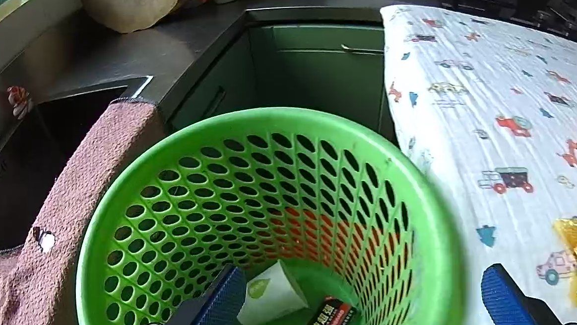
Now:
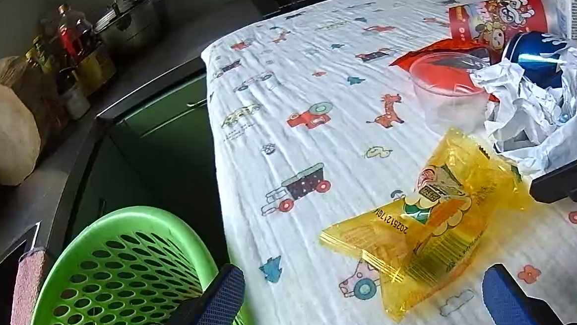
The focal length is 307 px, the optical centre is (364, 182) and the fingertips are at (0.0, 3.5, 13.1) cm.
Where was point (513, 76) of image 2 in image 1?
out of view
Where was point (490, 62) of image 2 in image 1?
out of view
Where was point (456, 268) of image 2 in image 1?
out of view
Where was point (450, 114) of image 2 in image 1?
out of view
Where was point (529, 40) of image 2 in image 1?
out of view
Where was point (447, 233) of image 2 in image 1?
out of view
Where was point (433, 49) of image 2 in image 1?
out of view
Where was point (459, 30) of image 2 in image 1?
out of view
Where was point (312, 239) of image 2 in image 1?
[521, 225]
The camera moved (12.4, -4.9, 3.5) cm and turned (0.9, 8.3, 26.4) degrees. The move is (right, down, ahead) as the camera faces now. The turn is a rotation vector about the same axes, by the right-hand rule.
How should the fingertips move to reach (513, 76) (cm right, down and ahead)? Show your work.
Same point in image 1: out of view, so can't triangulate
Estimated depth ≈ 15.5 cm
Right of the camera ≈ 8.7 cm
Down from the camera ≈ -6.1 cm
From the fingertips = (right, down, depth) - fingertips = (8.7, -6.1, 15.5) - (0.0, 3.5, 13.1) = (8.7, -9.6, 2.4) cm
Between the fingers? no
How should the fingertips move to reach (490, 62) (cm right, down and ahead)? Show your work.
Same point in image 1: out of view, so can't triangulate
Estimated depth ≈ 23.0 cm
Right of the camera ≈ 10.7 cm
Down from the camera ≈ -10.1 cm
From the fingertips = (right, down, depth) - fingertips = (10.7, -10.1, 23.0) - (0.0, 3.5, 13.1) = (10.7, -13.6, 9.9) cm
Between the fingers? no
